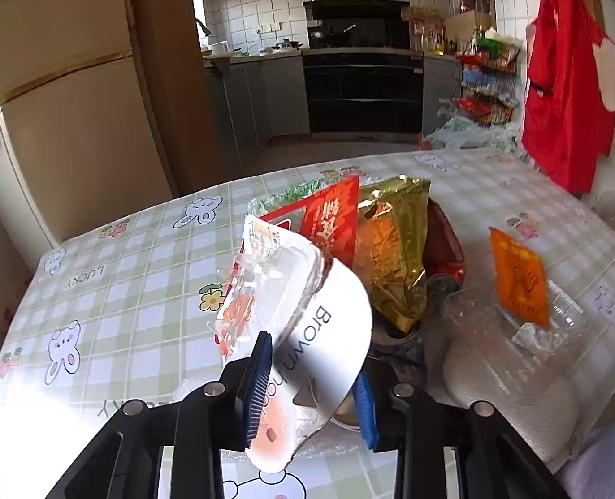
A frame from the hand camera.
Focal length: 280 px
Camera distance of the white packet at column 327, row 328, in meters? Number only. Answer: 0.106
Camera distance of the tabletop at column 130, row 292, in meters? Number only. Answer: 0.293
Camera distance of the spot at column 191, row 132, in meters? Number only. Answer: 0.882
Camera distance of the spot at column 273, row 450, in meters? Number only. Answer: 0.104
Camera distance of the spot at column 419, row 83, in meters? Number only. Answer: 1.677
